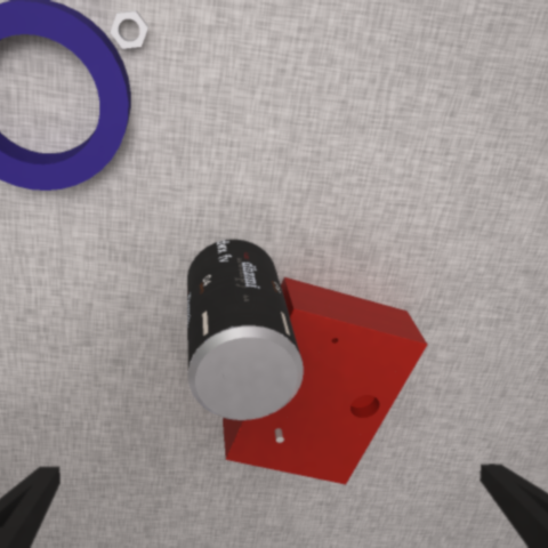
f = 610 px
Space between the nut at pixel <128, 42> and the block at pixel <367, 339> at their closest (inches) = 7
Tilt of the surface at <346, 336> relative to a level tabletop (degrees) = 0
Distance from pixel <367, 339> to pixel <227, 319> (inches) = 5
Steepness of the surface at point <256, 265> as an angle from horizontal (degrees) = 90
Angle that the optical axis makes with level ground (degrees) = 61
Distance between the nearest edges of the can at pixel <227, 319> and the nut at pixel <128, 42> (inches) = 5
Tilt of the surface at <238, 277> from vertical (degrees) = 0
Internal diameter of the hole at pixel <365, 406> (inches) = 1
